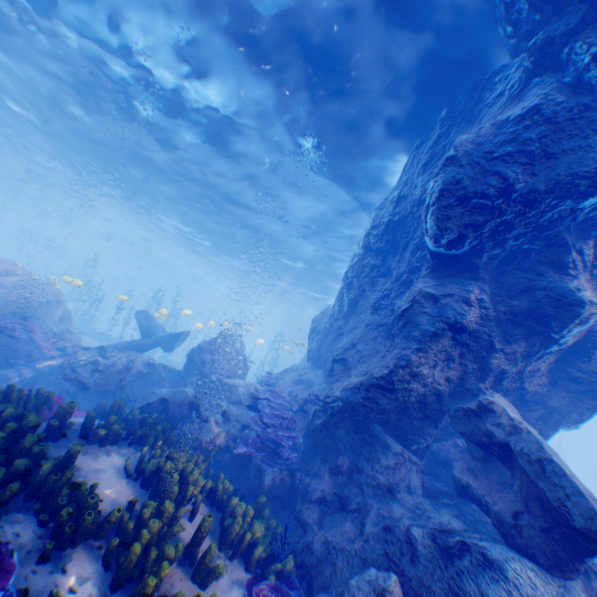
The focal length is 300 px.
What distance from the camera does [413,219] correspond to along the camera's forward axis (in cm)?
948

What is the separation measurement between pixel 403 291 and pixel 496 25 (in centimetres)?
632

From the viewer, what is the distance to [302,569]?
5.81 metres

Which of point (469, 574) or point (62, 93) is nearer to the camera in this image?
point (469, 574)

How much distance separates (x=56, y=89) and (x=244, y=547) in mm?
20317

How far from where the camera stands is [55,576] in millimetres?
3500

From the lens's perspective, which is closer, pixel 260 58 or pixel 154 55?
pixel 260 58

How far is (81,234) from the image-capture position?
172ft

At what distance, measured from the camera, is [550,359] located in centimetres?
734

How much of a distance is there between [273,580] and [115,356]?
33.4ft

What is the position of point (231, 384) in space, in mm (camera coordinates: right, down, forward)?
(-2512, 3250, 11242)

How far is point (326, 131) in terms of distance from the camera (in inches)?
428

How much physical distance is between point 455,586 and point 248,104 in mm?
13796

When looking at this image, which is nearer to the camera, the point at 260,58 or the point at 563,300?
the point at 563,300

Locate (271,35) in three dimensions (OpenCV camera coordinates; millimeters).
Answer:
(-747, -7381, 8391)

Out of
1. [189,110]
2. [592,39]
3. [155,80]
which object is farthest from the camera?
[189,110]

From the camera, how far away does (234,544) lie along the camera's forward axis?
532cm

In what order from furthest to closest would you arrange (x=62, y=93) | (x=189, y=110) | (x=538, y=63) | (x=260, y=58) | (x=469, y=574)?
(x=62, y=93) → (x=189, y=110) → (x=260, y=58) → (x=538, y=63) → (x=469, y=574)

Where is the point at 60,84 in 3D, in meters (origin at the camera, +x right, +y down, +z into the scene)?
(-11.19, -10.05, 14.02)

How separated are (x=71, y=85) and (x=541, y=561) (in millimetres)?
21619

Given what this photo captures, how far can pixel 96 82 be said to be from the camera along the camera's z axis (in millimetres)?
12961

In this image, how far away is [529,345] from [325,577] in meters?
6.25

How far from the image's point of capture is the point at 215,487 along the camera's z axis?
5902 mm
